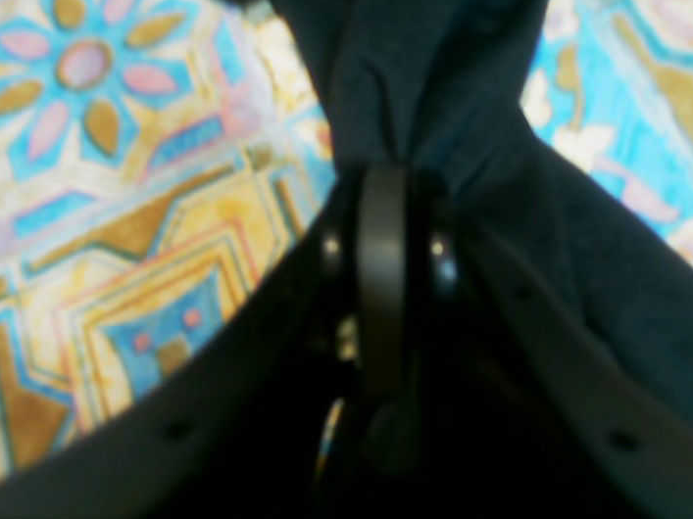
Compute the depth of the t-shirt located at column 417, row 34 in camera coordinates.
Roughly 0.120 meters.
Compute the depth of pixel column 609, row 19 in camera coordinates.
Roughly 0.137 meters.
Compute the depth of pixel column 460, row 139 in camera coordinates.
Roughly 0.120 meters.
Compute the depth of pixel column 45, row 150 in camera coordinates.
Roughly 0.155 meters.
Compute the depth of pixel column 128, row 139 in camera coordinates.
Roughly 0.152 meters.
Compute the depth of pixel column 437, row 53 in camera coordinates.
Roughly 0.122 meters.
